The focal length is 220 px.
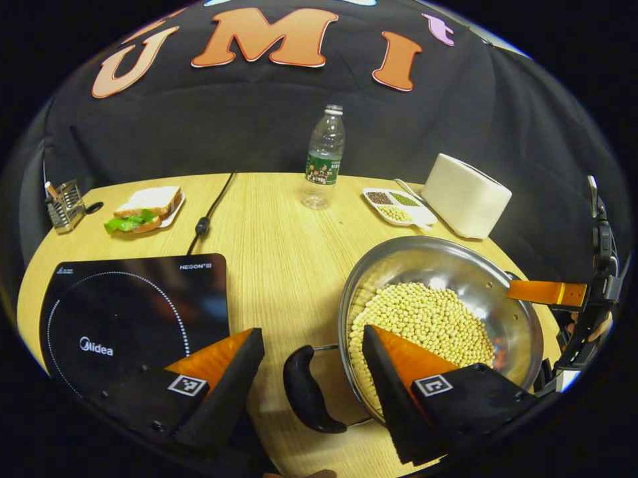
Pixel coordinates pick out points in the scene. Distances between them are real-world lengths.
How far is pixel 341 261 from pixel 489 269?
0.709 feet

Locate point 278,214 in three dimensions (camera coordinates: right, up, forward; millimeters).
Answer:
(-71, 49, 372)

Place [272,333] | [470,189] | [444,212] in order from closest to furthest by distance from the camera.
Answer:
[272,333]
[470,189]
[444,212]

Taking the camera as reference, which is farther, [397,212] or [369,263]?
[397,212]

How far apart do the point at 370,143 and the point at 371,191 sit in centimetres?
17.2

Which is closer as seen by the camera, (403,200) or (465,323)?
(465,323)

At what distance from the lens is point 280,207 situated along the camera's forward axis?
39.4cm

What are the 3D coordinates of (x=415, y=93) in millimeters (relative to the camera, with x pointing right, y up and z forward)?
(274, 463, 415)

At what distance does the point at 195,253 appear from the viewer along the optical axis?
0.845 feet

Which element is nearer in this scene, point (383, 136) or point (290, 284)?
point (290, 284)

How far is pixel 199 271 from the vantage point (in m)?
0.191

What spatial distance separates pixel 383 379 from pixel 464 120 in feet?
2.572

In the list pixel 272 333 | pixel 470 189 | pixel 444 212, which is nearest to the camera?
pixel 272 333

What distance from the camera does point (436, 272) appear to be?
256mm

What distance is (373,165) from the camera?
1.889 ft

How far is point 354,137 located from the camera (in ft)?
1.652

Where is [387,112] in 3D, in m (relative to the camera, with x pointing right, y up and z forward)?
(0.187, 0.389, 0.459)

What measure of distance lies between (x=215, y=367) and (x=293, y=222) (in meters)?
0.297

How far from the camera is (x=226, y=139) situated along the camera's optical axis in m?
0.453

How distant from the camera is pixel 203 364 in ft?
0.261

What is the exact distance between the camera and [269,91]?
1.264 ft

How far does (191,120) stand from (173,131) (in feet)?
0.211

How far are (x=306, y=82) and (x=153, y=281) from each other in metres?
0.548
